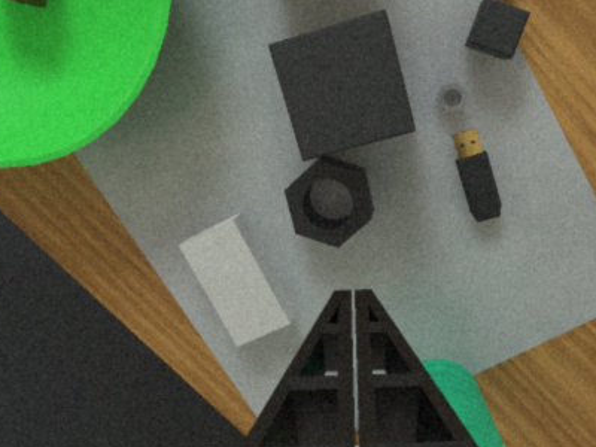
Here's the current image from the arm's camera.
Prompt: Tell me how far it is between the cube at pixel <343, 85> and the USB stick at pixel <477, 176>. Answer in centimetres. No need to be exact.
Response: 8 cm

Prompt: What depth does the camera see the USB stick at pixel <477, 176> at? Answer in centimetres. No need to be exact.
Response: 25 cm

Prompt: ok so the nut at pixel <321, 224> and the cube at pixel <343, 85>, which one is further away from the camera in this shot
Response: The nut

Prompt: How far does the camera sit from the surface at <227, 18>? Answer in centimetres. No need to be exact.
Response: 27 cm

